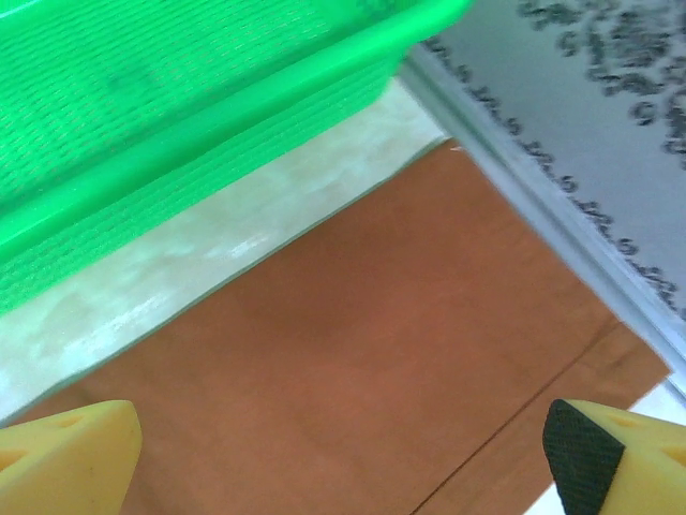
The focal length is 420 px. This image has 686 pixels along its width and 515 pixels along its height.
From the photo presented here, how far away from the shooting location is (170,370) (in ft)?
0.736

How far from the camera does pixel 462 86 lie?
0.341 meters

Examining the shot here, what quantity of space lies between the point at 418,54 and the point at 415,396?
0.909 ft

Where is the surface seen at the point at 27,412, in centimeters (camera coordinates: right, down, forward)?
(-16.3, 7.8, 21.6)

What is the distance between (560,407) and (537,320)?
0.538ft

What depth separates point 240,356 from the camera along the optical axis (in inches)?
8.97

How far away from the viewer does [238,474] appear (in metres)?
0.210

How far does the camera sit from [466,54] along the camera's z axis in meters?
0.321

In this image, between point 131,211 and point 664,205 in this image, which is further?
point 664,205

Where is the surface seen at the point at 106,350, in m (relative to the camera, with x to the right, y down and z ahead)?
(-0.128, 0.048, 0.227)

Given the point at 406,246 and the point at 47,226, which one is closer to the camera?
the point at 47,226

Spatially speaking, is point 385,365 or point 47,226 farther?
point 385,365

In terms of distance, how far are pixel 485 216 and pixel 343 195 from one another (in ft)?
0.288

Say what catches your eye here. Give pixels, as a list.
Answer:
- green basket (161, 129)

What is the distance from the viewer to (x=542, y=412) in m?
0.223

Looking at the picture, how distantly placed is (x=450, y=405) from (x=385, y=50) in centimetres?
17.6

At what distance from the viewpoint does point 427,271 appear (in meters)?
0.246

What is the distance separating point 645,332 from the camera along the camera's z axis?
11.30 inches
